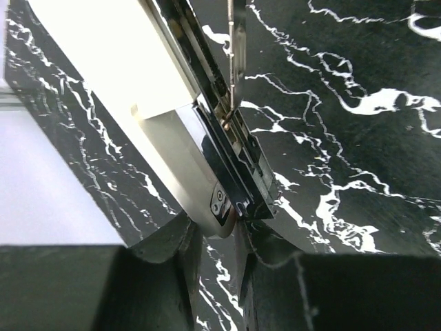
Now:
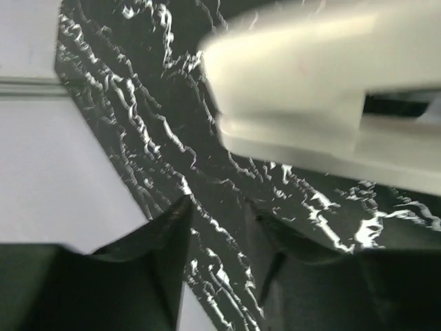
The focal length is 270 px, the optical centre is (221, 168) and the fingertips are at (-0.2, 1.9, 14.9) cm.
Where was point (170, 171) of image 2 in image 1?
[133, 171]
